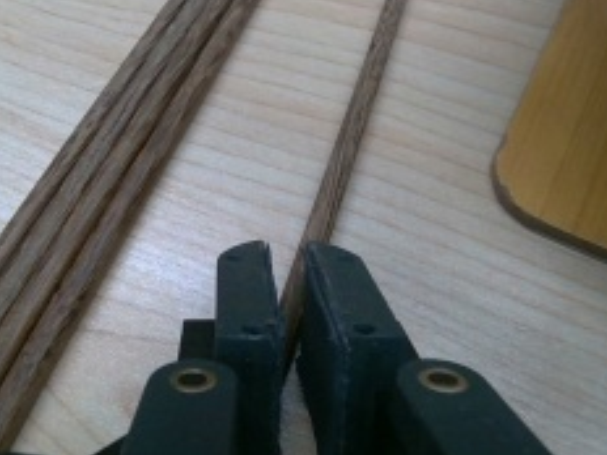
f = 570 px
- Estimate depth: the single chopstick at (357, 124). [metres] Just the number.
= 0.135
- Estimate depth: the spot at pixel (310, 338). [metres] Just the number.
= 0.087
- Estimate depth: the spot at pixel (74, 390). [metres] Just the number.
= 0.107
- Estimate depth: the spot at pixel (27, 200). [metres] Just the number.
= 0.122
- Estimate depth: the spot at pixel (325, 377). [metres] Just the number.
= 0.080
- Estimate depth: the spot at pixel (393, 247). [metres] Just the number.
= 0.123
